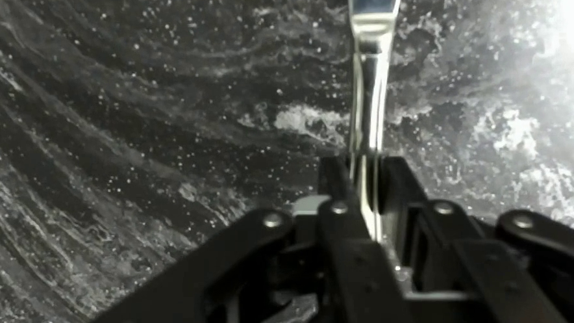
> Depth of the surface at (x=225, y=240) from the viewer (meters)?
approximately 0.112 m
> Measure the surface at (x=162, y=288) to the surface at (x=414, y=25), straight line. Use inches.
approximately 6.0 in
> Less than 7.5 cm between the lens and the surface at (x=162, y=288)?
no
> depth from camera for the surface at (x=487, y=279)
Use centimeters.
approximately 9.4 cm
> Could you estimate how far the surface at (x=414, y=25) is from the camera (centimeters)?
approximately 19.7 cm
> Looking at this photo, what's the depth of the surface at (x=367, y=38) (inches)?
approximately 6.1 in
